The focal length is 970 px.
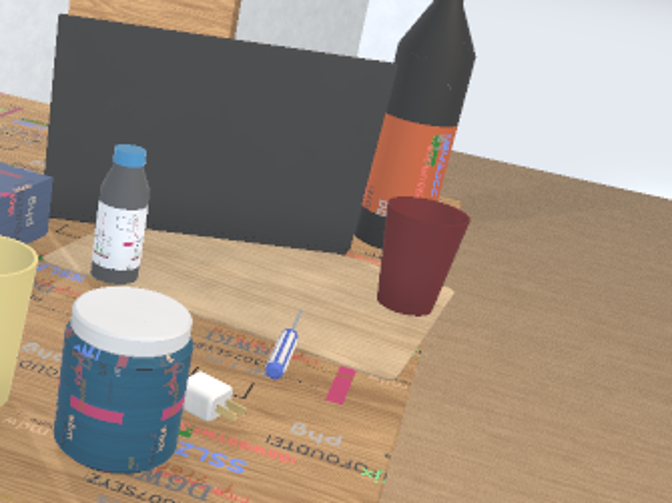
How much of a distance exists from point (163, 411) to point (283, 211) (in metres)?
0.488

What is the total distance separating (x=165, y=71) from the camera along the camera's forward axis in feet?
3.273

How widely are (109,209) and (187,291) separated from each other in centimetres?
11.3

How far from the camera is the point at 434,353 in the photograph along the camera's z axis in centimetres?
292.7

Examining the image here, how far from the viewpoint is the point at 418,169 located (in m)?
1.143

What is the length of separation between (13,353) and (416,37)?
626 mm

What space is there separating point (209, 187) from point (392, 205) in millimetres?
204

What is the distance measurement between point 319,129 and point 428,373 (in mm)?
1821

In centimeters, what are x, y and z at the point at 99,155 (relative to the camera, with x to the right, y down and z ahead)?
(-25.3, -10.4, 102.6)

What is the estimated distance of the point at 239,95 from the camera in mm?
1022

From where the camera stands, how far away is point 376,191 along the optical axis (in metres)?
1.166

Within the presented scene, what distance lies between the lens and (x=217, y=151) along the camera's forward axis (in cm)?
104.6

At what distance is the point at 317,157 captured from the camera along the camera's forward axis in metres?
1.068

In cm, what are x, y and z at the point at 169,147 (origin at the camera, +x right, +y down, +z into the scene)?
(-17.7, -11.2, 103.5)

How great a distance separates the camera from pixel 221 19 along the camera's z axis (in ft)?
8.483

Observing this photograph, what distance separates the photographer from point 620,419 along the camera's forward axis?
2.783m

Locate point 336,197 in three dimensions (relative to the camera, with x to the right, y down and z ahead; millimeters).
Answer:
(-1, -60, 1093)
